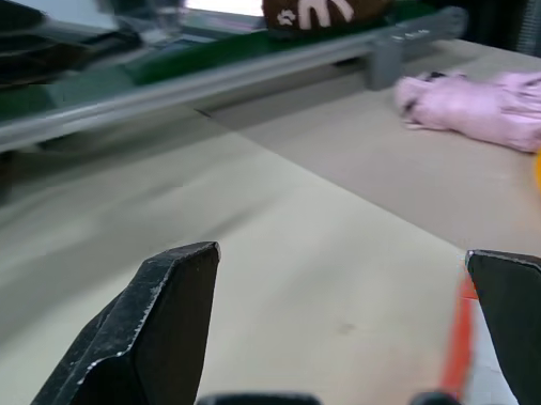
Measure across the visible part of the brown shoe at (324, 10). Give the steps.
True span ≈ 14.5 cm
Edge pixels: (263, 10), (387, 10)
Span in the image = 387 − 263 = 124 px
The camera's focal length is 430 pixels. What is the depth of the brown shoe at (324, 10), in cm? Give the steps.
Depth = focal length × true span / span in the image = 430 × 14.5 / 124 = 50.3 cm
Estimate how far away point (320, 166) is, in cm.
40.0
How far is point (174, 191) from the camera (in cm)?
38.0
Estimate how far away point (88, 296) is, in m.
0.289
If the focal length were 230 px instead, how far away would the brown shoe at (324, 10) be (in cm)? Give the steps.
Depth = focal length × true span / span in the image = 230 × 14.5 / 124 = 26.9 cm
